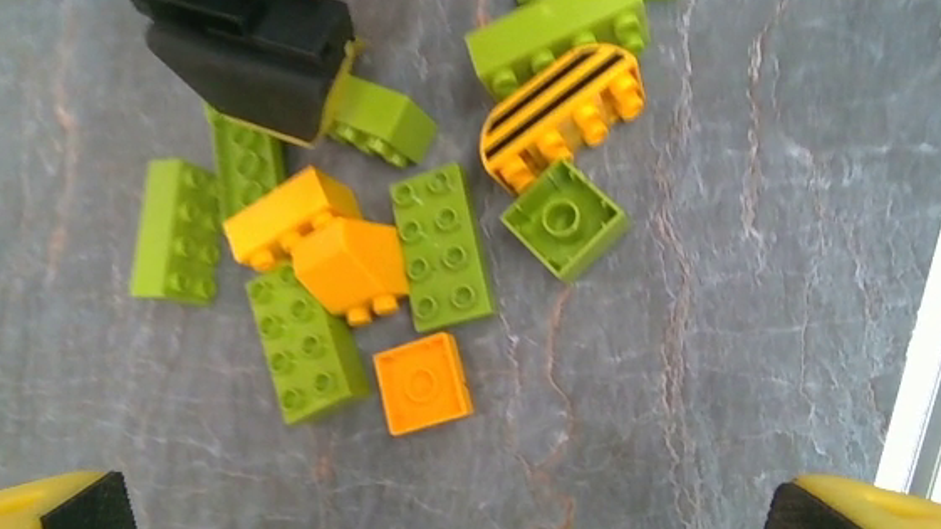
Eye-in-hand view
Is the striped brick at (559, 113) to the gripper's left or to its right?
right
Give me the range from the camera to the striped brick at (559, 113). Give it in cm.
23 cm
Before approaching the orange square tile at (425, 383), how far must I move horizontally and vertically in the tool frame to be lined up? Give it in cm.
left by 1 cm, down by 8 cm
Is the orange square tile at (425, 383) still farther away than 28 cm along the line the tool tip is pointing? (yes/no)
no
